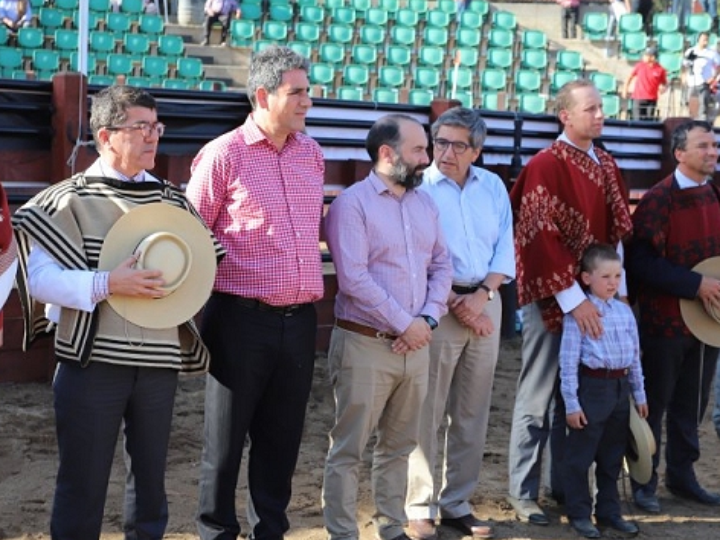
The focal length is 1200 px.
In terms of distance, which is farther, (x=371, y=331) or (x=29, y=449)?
(x=29, y=449)

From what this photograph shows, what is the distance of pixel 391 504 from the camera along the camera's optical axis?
15.7 ft

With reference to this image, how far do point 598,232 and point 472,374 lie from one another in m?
0.89

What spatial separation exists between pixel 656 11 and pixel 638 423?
21.4 meters

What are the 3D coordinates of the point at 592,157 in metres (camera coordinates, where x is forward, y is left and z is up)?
(5.42, -1.04, 0.50)

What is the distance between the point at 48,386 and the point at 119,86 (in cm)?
333

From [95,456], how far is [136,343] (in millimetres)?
387

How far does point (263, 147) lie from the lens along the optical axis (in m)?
4.31

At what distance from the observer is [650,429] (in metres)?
5.50

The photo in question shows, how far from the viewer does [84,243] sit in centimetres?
381

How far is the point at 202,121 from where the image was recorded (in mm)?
7509

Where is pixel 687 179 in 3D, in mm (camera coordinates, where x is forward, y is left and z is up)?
(5761, -1547, 430)

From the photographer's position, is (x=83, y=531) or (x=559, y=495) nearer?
(x=83, y=531)

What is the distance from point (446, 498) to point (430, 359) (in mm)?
667

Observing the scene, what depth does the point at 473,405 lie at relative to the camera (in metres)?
5.18

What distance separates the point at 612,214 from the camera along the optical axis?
5.45m

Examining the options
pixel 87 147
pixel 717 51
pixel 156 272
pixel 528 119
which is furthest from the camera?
pixel 717 51

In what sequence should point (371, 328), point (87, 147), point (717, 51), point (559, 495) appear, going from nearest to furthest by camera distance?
point (371, 328) → point (559, 495) → point (87, 147) → point (717, 51)

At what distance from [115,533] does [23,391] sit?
2.13 metres

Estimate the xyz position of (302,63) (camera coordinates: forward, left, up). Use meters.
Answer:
(4.34, 0.21, 0.75)

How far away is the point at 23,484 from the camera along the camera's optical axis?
538cm

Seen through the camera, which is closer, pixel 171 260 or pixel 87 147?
pixel 171 260

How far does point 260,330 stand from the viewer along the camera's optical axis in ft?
13.9
